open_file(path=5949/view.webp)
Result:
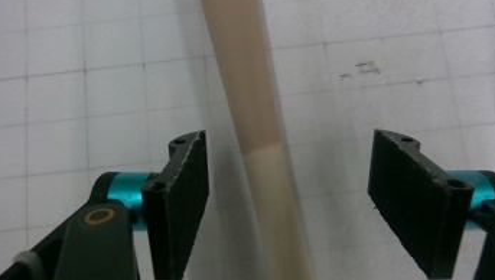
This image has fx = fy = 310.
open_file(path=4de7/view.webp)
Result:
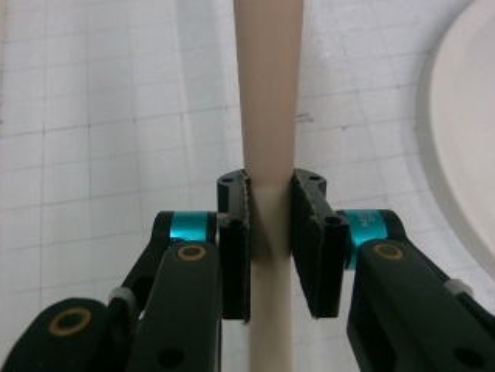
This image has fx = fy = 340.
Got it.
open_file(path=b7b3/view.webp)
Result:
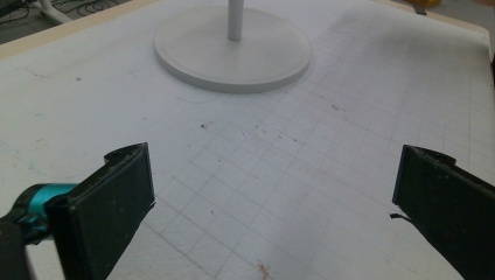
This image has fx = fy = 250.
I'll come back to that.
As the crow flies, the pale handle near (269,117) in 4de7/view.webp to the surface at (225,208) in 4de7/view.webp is 2.8 centimeters.
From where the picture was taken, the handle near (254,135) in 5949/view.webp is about 11.2 centimeters away.
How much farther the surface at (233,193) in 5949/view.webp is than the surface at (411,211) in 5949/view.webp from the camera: 4.2 centimeters.
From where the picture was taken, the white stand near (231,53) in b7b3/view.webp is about 31.8 centimeters away.
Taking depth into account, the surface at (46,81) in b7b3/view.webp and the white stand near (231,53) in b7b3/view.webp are 20.7 centimeters apart.
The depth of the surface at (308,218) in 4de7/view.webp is 8.2 centimeters.
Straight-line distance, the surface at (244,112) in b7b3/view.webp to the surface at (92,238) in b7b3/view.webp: 21.2 centimeters.
